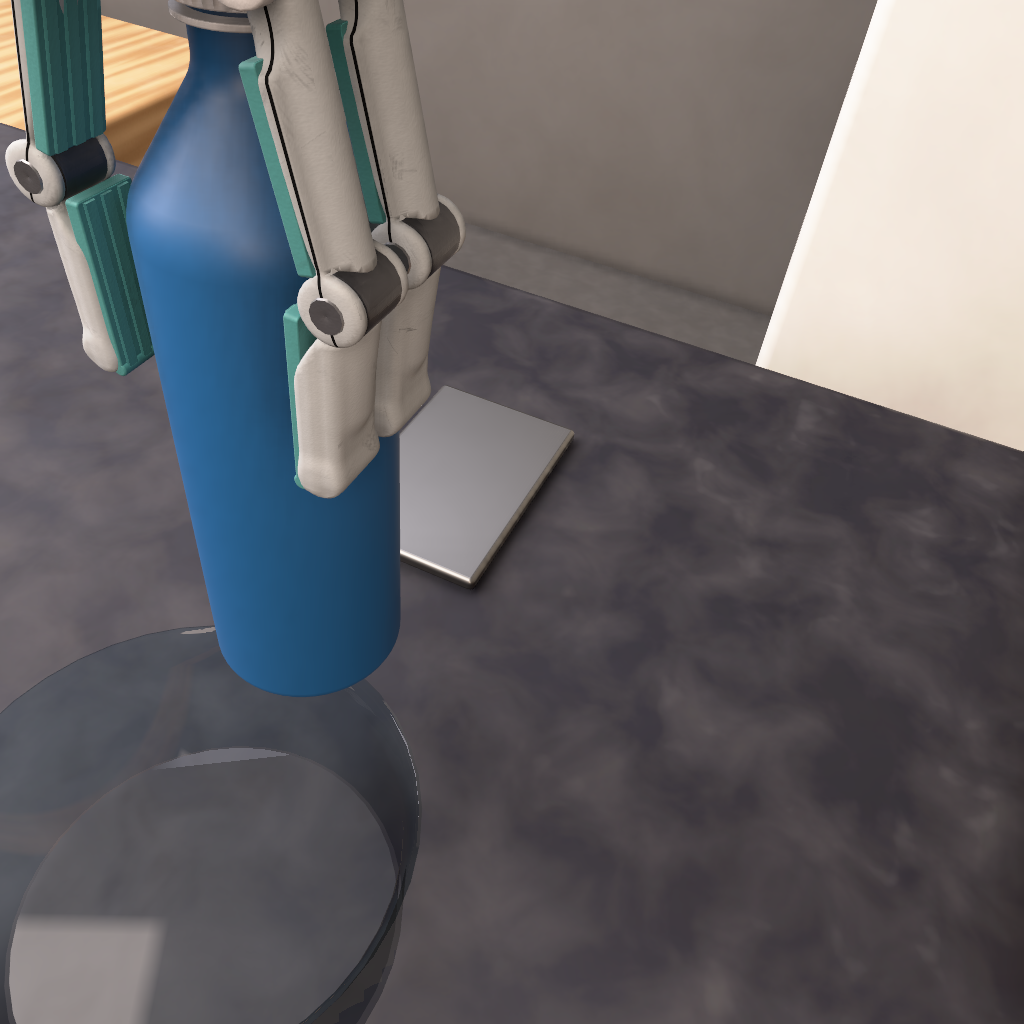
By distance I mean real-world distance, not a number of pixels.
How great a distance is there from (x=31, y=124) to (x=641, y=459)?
0.395 metres

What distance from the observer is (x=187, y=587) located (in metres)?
0.443

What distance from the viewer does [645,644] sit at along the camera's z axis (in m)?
0.443

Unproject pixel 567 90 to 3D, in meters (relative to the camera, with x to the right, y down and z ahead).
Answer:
(0.128, -0.969, 2.078)

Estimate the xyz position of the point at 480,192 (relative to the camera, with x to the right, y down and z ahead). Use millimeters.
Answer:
(-81, -826, 2338)

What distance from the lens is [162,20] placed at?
2.423m

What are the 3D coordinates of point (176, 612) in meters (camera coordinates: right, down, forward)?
(-0.160, 0.048, 0.432)

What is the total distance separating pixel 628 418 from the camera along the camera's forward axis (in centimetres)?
57.0

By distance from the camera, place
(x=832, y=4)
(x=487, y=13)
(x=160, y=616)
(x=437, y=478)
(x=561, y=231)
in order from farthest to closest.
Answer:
(x=561, y=231) > (x=487, y=13) > (x=832, y=4) > (x=437, y=478) > (x=160, y=616)

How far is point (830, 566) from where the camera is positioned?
0.492 meters

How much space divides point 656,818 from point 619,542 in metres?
0.159

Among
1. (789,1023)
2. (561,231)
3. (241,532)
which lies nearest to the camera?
(241,532)

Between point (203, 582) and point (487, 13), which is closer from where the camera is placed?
point (203, 582)

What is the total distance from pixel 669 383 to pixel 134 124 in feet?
3.595

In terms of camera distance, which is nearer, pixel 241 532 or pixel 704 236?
pixel 241 532

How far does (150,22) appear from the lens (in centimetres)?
244.3

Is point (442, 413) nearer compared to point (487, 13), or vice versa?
point (442, 413)

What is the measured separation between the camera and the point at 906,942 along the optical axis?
35.1 centimetres

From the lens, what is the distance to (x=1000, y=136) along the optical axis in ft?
2.401

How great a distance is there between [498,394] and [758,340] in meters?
1.692

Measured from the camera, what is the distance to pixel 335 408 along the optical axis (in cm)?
19.3

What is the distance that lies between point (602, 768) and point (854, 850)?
109 mm

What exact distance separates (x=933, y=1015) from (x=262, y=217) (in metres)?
0.353
